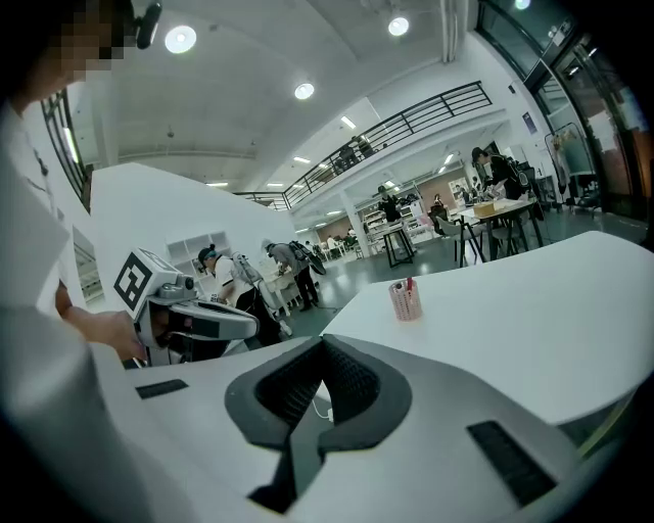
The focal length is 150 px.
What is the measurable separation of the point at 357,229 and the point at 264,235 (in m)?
2.849

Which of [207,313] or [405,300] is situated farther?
[405,300]

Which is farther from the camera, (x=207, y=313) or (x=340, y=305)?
(x=340, y=305)

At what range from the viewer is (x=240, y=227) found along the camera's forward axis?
2.797 m

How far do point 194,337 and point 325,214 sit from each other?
18.759 feet

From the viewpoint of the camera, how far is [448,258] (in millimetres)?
2247

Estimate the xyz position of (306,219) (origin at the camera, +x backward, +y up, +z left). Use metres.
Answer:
(-5.640, 1.489, 0.704)

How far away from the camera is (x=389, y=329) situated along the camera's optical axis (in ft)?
1.337

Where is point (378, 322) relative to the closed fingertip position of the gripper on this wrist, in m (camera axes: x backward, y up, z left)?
(-0.357, -0.152, -0.181)

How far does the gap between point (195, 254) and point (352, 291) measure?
8.862 feet

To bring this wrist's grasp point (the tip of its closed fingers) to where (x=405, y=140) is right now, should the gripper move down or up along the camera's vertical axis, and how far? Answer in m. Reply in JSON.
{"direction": "up", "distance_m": 3.186}

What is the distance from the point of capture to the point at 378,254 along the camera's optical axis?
4.646 m

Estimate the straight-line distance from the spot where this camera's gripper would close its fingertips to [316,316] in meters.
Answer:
2.459

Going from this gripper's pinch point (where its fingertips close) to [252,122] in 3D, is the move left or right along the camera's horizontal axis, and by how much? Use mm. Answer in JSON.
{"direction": "left", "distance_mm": 2364}

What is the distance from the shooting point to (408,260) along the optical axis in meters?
3.011

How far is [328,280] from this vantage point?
13.556 ft

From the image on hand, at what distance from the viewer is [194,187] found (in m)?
2.198

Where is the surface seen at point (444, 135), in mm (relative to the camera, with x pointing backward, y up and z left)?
(-2704, 3155, -3036)

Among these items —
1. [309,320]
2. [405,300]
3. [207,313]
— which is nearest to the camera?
[207,313]

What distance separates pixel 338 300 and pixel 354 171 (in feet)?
12.435

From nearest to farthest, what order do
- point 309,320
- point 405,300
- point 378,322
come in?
1. point 405,300
2. point 378,322
3. point 309,320

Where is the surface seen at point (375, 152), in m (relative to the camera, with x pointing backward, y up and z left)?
(-3.843, 3.081, -1.467)

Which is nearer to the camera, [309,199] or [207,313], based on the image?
[207,313]

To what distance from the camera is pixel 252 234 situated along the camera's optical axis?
2.994m

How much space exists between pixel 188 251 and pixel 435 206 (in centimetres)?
550.9

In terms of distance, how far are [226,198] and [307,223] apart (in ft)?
10.834

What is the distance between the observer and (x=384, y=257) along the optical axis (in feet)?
13.231
